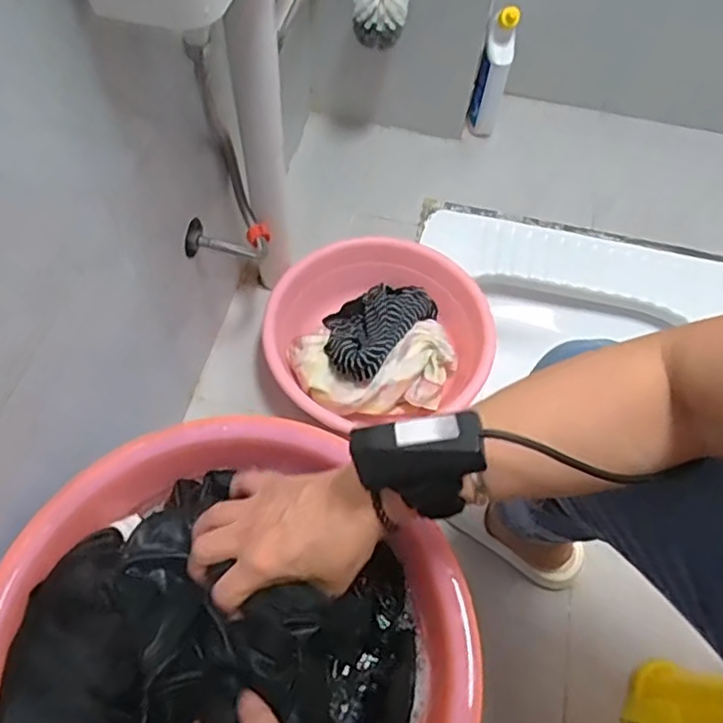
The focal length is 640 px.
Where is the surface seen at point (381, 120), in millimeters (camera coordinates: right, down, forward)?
(37, -434, 1144)

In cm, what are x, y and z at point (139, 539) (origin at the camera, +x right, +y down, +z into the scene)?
(-16.0, 12.7, 45.9)

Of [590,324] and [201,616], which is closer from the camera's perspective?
[201,616]

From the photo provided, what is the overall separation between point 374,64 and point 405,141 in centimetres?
14.9

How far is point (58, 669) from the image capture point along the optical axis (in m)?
0.423

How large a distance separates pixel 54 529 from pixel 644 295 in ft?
2.917

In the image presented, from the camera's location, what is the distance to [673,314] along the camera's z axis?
3.312ft

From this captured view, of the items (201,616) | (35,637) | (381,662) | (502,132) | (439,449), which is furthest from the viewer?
(502,132)

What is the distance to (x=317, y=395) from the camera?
81.8 cm

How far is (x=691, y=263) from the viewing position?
101.9 centimetres

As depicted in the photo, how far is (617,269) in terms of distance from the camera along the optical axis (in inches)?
40.34

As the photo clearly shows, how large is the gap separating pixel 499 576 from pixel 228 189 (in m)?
0.577

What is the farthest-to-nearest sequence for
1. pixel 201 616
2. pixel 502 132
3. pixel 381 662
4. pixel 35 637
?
pixel 502 132, pixel 381 662, pixel 35 637, pixel 201 616

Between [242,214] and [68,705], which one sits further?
[242,214]

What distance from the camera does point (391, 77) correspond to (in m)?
1.098

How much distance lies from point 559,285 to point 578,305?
5.0 cm

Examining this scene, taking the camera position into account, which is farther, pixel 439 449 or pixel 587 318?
pixel 587 318

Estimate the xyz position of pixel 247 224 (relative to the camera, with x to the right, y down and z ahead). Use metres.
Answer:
(-0.150, -0.181, 0.838)

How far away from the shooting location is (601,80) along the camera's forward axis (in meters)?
1.121

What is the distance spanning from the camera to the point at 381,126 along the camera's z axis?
1.157 m

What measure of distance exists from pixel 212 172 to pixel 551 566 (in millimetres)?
615

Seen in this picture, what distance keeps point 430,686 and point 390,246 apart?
0.584 metres

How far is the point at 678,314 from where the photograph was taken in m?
1.009
